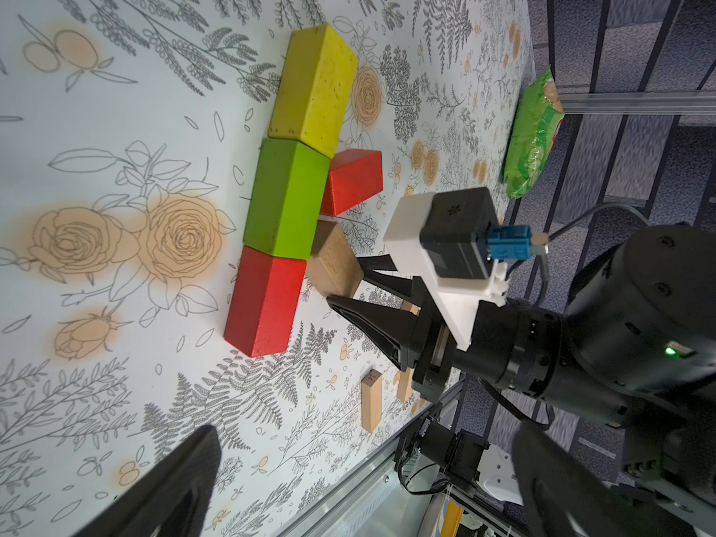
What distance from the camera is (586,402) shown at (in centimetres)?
16.7

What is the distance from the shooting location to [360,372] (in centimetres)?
34.6

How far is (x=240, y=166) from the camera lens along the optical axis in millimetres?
172

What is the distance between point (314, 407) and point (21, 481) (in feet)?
0.638

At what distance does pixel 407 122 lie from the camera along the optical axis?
0.296 metres

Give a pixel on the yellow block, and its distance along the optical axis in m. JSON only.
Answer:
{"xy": [313, 88], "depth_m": 0.163}

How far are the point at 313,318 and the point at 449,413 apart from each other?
2.298ft

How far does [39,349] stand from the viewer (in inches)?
4.87

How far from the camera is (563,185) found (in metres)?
0.760

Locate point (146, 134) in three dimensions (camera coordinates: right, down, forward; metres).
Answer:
(-0.093, -0.056, 0.134)

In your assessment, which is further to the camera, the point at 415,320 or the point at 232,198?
the point at 415,320

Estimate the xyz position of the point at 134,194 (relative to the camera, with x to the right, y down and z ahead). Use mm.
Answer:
(-100, -31, 136)

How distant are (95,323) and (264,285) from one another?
2.97 inches

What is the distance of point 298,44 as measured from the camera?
0.171 meters

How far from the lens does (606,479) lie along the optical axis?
2.204 ft

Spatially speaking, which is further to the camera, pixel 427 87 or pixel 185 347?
pixel 427 87

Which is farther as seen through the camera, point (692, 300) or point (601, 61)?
point (601, 61)

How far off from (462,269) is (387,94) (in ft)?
0.635
